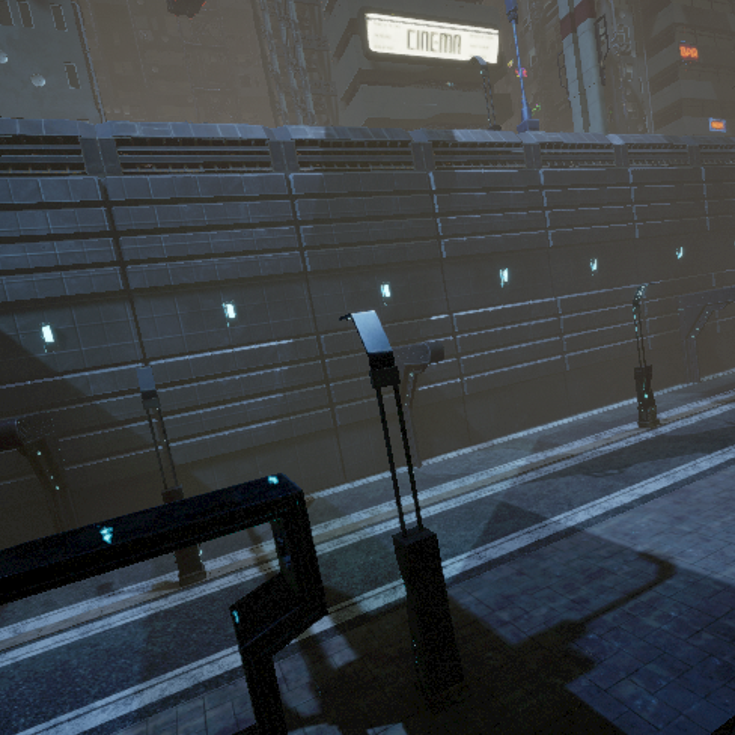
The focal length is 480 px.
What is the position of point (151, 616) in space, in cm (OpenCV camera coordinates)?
(-490, 573, 1099)

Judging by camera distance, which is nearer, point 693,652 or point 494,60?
point 693,652

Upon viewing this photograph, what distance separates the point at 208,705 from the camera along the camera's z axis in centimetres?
753

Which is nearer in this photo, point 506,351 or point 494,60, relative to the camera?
point 506,351

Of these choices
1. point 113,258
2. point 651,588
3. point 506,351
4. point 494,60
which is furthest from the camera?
point 494,60

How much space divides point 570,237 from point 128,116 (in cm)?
4898

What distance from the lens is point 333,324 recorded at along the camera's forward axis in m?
19.1

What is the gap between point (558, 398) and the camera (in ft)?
75.9

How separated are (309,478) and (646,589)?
12.7 metres

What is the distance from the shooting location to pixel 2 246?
50.3 feet

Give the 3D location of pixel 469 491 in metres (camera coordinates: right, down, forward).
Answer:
(3.35, 4.09, 15.27)

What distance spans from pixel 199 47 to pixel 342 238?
48.3 meters

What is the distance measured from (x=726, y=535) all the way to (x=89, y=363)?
18087 mm

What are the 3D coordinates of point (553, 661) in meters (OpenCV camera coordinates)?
(2.83, 4.48, 6.84)

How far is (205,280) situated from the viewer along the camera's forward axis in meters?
17.3

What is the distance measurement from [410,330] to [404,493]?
6.97 metres

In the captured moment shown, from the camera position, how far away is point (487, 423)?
21.6 meters

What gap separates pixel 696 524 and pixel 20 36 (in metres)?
37.7

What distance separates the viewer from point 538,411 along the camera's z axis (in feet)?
74.5

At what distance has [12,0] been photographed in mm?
28150

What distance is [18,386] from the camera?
50.2ft

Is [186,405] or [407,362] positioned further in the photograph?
[407,362]

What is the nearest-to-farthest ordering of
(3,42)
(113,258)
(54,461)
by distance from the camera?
(54,461) → (113,258) → (3,42)
